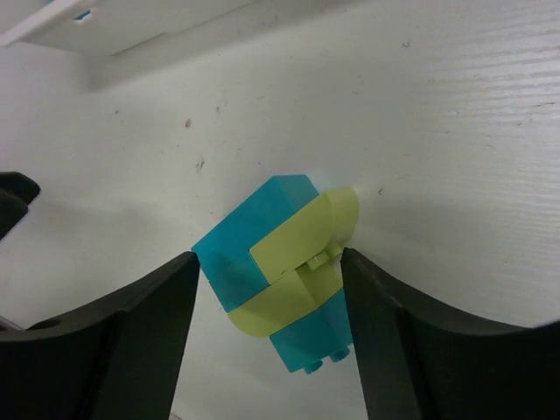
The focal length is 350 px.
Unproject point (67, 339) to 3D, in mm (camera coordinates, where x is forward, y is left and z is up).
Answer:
(61, 38, -22)

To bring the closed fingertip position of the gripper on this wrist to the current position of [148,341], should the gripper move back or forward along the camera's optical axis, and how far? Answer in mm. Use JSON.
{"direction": "back", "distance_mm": 55}

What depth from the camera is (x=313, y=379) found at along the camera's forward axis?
18.7 centimetres

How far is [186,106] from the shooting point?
210mm

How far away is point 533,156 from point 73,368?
0.15 m

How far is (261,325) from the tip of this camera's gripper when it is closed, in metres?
0.04

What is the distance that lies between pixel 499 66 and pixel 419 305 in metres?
0.10

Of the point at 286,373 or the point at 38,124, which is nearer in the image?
the point at 286,373

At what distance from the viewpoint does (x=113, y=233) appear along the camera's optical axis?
0.856 feet

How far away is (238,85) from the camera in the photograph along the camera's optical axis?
0.622ft

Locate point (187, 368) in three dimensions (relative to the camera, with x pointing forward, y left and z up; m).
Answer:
(0.237, 0.065, -0.108)

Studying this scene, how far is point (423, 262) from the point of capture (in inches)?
5.98

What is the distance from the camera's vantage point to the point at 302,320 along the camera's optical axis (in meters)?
0.15

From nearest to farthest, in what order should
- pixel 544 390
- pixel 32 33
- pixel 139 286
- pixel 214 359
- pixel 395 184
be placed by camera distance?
pixel 544 390 → pixel 139 286 → pixel 395 184 → pixel 32 33 → pixel 214 359

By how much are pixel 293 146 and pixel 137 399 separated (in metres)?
0.13

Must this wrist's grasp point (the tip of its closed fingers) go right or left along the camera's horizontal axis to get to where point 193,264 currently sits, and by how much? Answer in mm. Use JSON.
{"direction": "left", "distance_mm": 31}

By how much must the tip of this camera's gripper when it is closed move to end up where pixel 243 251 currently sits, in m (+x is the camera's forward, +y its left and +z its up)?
(0.011, 0.012, 0.001)

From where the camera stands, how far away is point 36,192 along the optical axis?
15.7 centimetres

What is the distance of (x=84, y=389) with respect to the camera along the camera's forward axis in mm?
64

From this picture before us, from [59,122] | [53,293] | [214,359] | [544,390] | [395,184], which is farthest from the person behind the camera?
[53,293]

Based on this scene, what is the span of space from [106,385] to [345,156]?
13.0 centimetres

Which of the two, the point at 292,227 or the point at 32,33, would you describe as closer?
the point at 292,227

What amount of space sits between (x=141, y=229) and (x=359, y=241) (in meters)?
0.16

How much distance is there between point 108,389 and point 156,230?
0.565 feet

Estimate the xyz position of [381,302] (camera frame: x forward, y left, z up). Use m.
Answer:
(0.091, -0.026, -0.024)

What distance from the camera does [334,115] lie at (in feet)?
0.54

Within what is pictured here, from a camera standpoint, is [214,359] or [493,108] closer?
[493,108]
